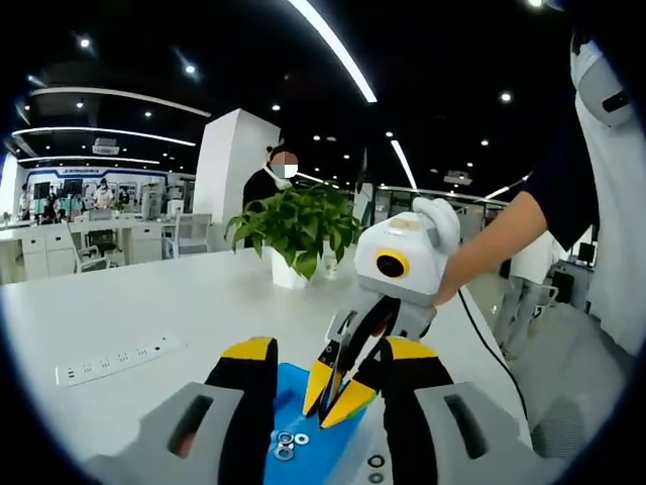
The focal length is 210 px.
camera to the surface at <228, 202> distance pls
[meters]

about 2.90 m

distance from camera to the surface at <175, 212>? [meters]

about 2.65 m

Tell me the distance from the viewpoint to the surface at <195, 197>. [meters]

about 3.17 m

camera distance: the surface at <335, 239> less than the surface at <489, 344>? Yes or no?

no

